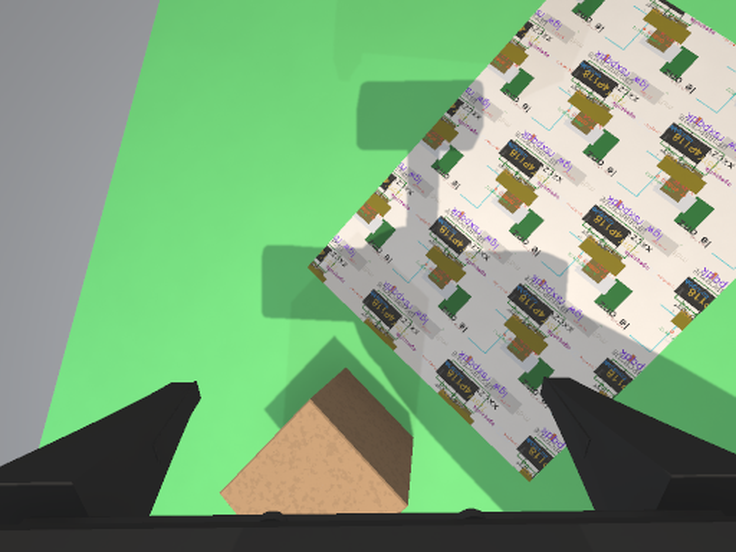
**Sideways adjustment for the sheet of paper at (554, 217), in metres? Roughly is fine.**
0.13 metres right

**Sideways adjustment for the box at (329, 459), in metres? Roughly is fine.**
0.02 metres left

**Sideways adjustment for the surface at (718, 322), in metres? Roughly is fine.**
0.22 metres right

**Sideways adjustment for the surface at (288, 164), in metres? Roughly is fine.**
0.06 metres left

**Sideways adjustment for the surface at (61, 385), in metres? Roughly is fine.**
0.26 metres left

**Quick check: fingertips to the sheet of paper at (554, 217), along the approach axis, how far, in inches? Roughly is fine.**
~6 inches

